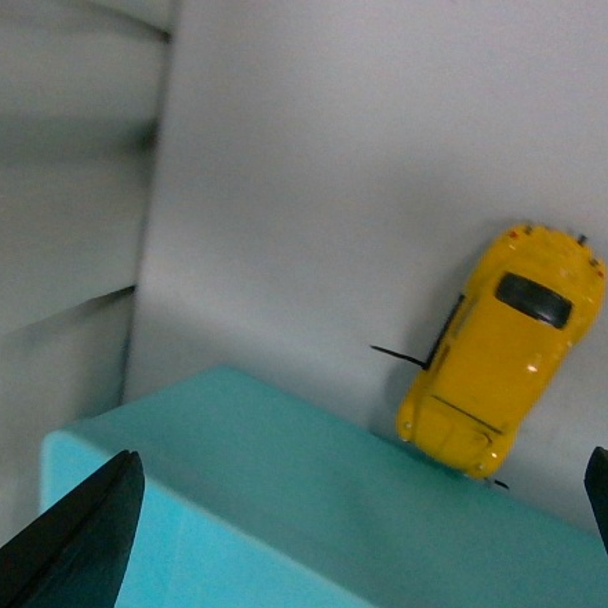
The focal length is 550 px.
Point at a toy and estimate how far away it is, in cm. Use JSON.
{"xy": [499, 352], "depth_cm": 18.9}
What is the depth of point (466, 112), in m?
0.213
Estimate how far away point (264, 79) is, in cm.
24.0
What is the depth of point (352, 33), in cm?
22.1
